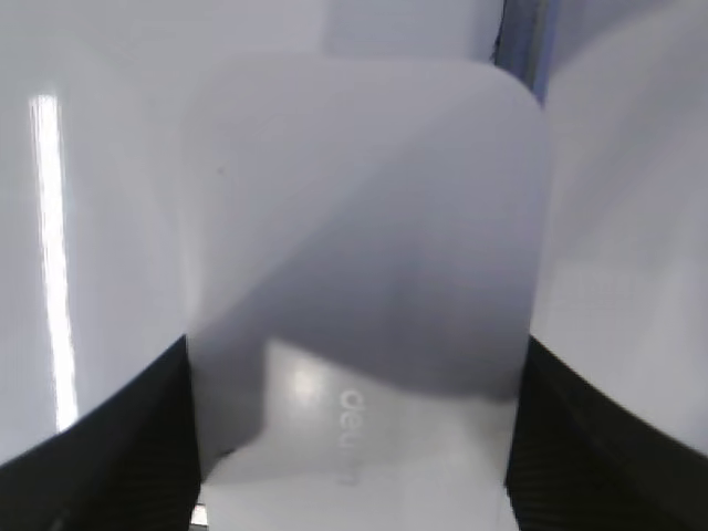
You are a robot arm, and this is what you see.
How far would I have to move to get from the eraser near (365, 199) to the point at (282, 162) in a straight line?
0.6 inches.

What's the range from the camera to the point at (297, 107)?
3.4 inches.

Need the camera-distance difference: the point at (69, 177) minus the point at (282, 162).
4.7 inches.

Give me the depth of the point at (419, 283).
3.7 inches.

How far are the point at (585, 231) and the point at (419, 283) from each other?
5.0 inches.

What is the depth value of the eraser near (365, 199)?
3.6 inches.

